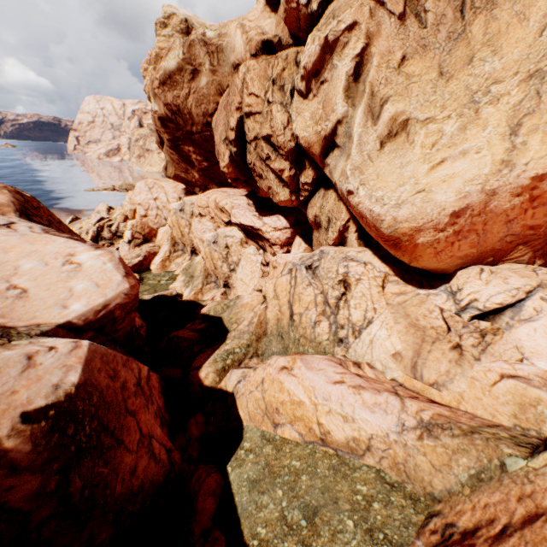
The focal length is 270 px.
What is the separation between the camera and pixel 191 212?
34844mm

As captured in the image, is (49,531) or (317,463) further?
(317,463)

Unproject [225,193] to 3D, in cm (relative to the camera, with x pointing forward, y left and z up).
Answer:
(2881, 509, 842)

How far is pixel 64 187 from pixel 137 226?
57389 mm

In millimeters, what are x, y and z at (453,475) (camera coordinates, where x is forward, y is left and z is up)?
(7266, -4779, -5370)

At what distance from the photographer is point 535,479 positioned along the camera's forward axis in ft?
18.8

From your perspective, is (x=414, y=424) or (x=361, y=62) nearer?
(x=414, y=424)

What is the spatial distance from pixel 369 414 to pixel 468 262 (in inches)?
353

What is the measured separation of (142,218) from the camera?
141 feet

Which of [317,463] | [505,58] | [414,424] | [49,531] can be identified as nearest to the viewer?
[49,531]

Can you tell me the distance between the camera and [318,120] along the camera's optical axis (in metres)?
13.7

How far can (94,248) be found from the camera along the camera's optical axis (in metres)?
13.1

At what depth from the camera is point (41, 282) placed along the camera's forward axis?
10.8 m

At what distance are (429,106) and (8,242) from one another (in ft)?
61.5

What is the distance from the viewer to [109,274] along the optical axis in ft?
39.8

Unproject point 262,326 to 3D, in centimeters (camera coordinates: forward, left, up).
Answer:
(1702, 66, -332)

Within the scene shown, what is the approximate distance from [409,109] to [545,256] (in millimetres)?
10172

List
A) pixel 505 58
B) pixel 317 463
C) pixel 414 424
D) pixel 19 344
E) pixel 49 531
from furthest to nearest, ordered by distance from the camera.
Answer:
pixel 505 58, pixel 317 463, pixel 414 424, pixel 19 344, pixel 49 531

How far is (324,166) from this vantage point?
49.5 feet

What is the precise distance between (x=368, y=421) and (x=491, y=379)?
481 cm

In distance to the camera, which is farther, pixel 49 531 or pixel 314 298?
pixel 314 298

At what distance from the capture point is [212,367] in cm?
1494

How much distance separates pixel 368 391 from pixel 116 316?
10.8m
